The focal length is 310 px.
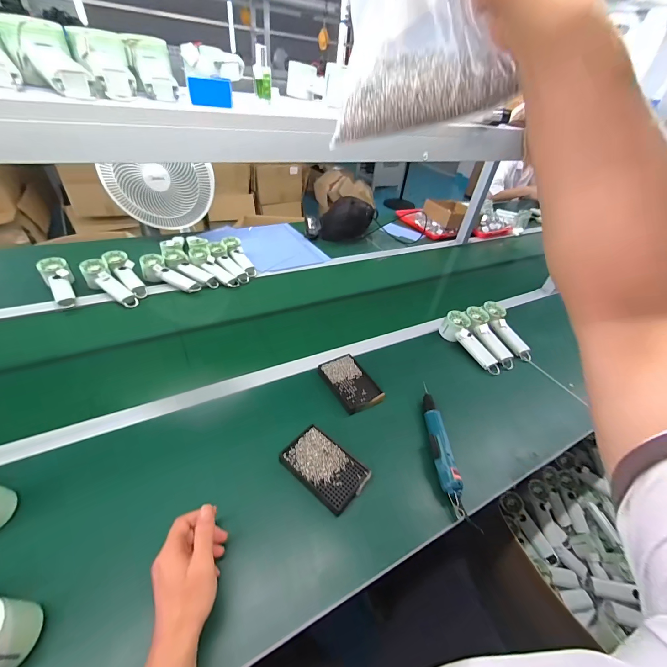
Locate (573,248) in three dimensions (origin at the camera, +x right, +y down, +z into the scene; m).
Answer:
(0.207, -0.073, 0.263)

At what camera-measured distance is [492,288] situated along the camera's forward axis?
3.773 ft

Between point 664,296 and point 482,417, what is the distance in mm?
590

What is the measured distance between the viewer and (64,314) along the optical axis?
0.828 meters

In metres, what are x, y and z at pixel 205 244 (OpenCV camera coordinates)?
(-0.439, -0.306, 1.051)

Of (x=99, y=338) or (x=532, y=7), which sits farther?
(x=99, y=338)

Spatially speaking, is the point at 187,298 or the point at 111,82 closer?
the point at 111,82

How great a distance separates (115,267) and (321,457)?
840 mm

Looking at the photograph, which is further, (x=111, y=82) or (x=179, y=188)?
(x=179, y=188)

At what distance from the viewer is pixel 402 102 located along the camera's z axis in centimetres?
28.7

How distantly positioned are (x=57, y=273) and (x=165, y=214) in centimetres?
39.8

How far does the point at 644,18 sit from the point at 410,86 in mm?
974

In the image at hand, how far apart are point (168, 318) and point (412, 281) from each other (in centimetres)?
99.4

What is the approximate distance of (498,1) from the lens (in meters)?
0.214

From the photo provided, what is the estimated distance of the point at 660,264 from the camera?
224 millimetres

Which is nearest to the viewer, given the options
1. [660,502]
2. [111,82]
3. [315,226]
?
[660,502]

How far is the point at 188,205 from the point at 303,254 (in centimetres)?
43.4

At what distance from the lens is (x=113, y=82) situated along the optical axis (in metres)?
0.353

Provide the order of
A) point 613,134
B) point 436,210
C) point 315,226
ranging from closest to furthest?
point 613,134 < point 315,226 < point 436,210

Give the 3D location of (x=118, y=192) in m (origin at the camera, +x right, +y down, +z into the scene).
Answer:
(-0.731, -0.481, 1.039)

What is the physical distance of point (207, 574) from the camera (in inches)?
13.85

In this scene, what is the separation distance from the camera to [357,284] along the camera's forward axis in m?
1.290

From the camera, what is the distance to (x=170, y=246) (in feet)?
3.357
